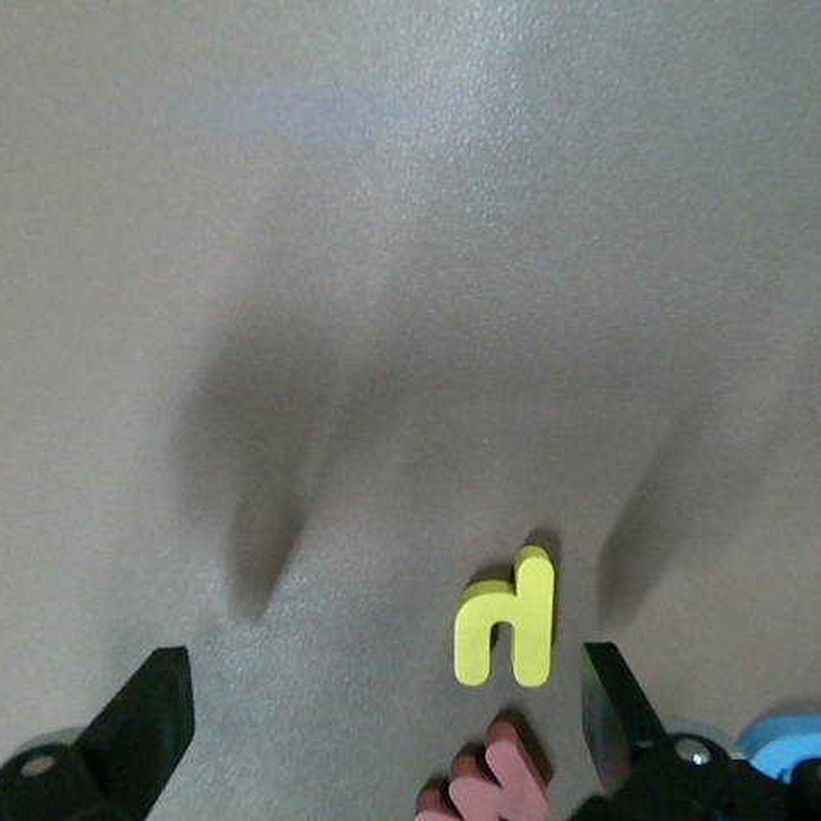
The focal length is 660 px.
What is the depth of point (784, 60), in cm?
13.8
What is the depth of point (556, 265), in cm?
14.8
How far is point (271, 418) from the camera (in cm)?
15.7
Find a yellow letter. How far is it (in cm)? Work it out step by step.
Location: (490, 602)
Endpoints: (457, 614), (551, 617)
Size in the image = sqrt((551 - 457)^2 + (617 - 614)^2) = 94 px
Physical size: about 2.2 cm
Distance from the camera = focal length * physical size / size in the image = 660 * 2.2 / 94 = 15.4 cm
